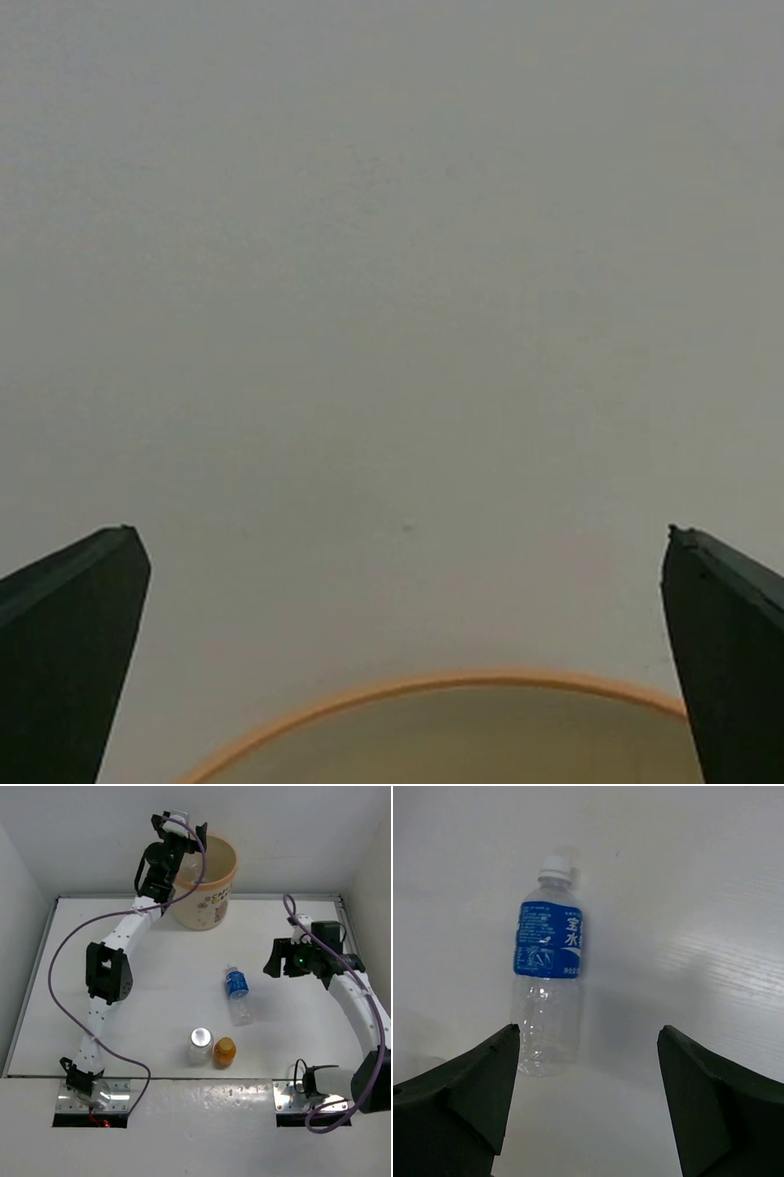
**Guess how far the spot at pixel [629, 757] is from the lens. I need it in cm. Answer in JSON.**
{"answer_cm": 30.0}

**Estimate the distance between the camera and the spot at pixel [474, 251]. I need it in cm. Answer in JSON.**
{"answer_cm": 30.1}

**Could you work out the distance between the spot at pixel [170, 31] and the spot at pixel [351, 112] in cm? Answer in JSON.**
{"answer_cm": 5.5}

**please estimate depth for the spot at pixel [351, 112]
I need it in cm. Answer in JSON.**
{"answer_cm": 27.6}

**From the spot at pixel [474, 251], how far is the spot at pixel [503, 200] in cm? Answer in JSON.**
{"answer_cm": 1.9}

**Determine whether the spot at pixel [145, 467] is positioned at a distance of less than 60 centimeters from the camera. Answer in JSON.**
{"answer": true}

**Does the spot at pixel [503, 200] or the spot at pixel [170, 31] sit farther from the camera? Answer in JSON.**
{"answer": "spot at pixel [503, 200]"}

